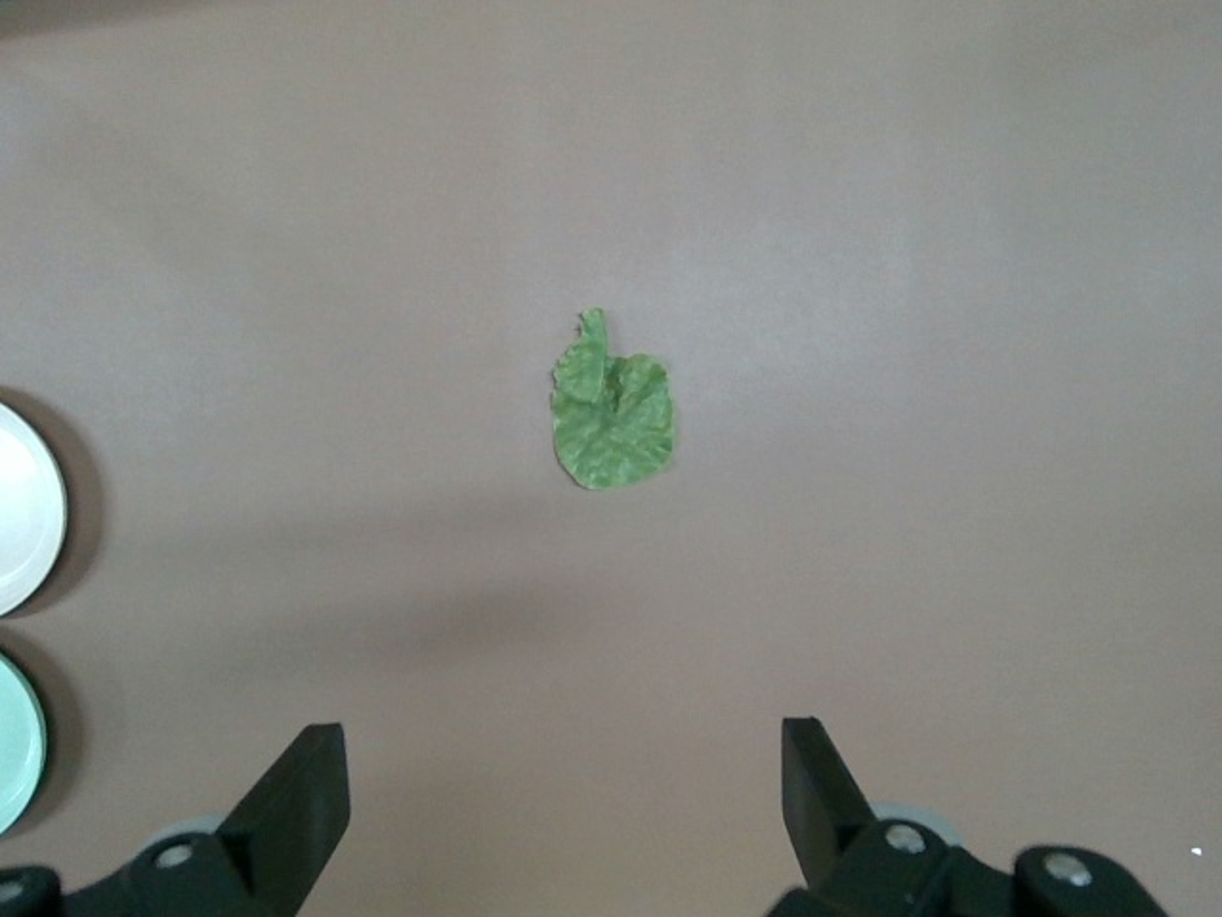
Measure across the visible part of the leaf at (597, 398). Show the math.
Physical span ≈ 9.9 cm
Edges: (551, 402), (670, 394)
Span in pixels = sqrt((670 - 551)^2 + (402 - 394)^2) = 119 px
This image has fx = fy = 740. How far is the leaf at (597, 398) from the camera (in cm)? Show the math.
Depth = focal length * physical span / span in pixels = 740 * 9.9 / 119 = 61.6 cm
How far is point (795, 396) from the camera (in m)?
0.622
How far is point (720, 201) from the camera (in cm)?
60.6
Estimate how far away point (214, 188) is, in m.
0.600
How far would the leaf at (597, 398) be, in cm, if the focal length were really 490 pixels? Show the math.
Depth = focal length * physical span / span in pixels = 490 * 9.9 / 119 = 40.8 cm
